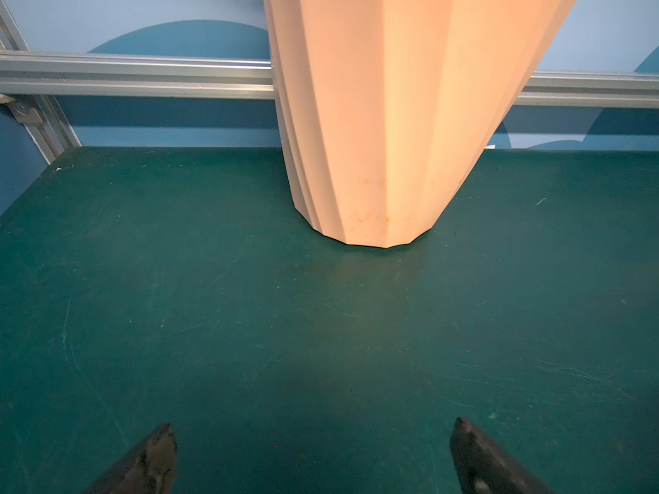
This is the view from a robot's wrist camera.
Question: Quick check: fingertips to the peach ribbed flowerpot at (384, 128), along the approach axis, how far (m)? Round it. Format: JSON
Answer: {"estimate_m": 0.11}

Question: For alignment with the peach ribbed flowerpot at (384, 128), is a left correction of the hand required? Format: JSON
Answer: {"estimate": false}

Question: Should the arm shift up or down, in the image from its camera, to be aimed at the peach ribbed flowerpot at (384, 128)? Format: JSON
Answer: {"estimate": "up"}

